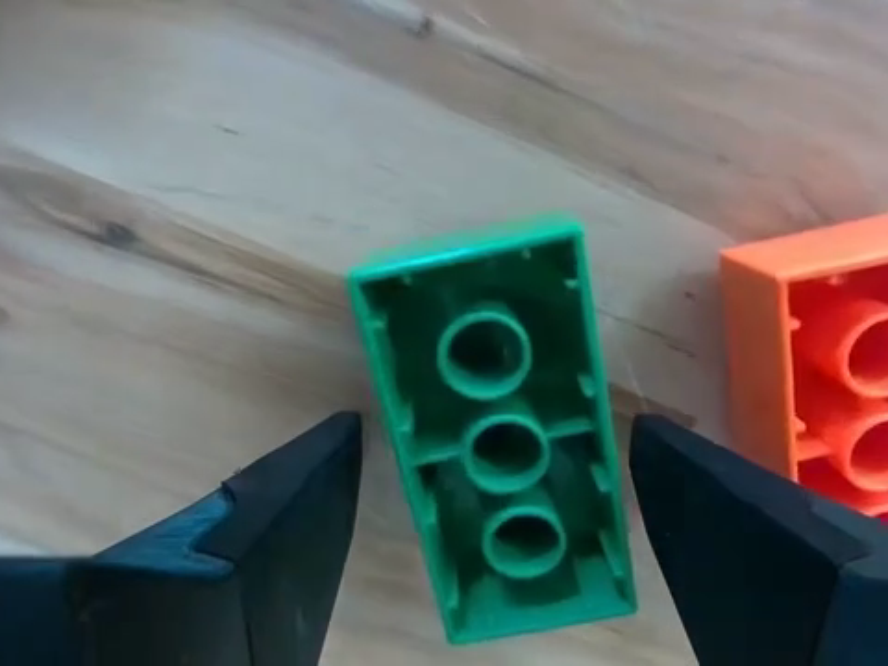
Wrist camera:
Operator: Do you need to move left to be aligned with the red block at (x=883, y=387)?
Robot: no
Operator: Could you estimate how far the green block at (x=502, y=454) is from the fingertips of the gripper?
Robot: Looks like 1.2 cm.
